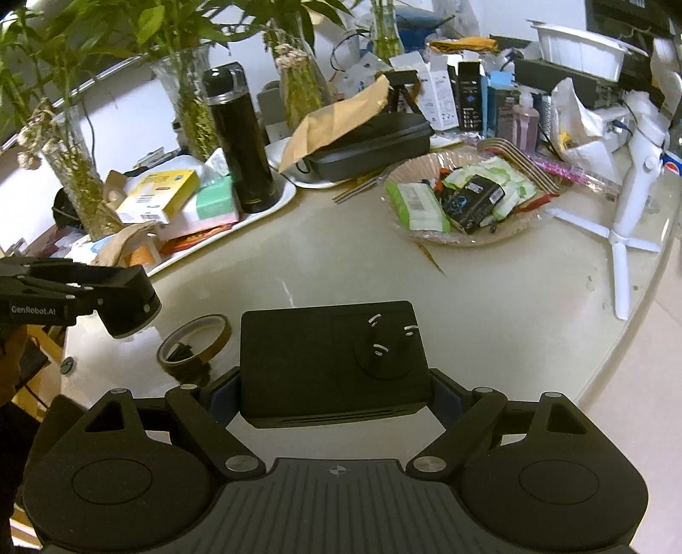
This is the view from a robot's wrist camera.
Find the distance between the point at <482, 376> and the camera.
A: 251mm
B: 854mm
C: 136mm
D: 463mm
A
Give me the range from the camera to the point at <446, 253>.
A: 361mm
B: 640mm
A
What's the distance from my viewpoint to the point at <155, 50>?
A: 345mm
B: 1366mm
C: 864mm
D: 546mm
A
